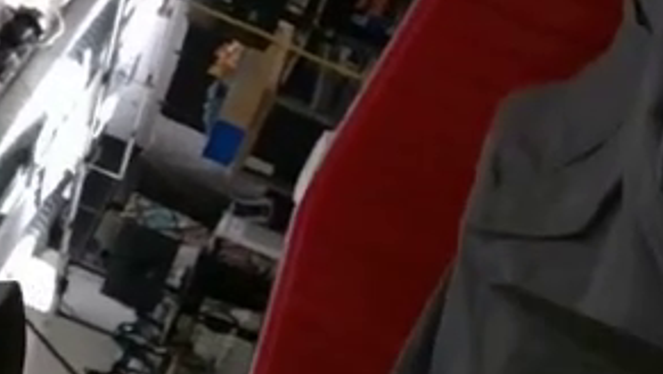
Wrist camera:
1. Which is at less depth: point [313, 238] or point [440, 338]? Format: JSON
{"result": "point [440, 338]"}
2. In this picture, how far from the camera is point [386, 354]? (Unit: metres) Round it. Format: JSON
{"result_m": 0.66}
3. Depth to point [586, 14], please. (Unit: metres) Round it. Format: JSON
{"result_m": 0.57}
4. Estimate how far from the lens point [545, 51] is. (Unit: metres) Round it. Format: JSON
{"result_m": 0.60}
